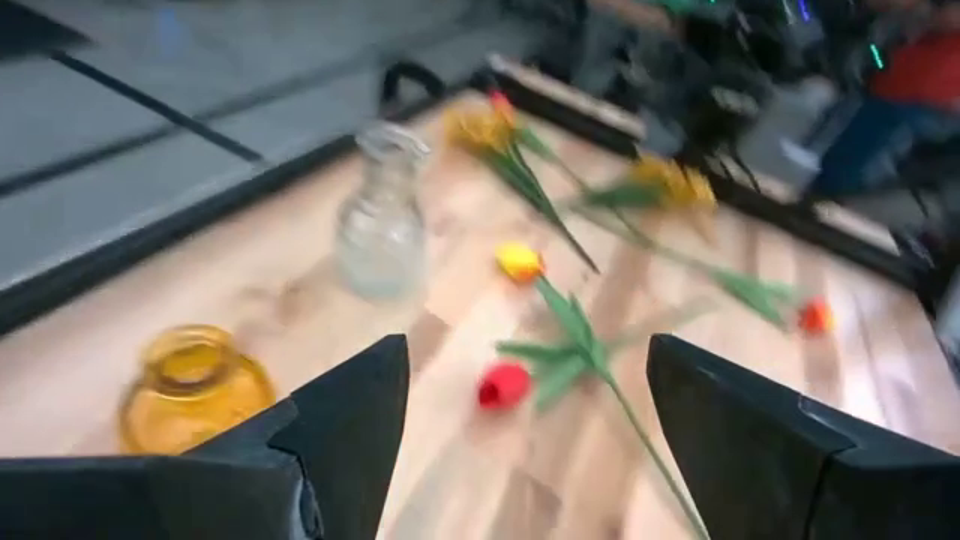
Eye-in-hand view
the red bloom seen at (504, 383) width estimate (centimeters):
3.8
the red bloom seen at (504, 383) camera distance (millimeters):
341
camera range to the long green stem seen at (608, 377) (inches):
16.2
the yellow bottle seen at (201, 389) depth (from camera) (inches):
7.5
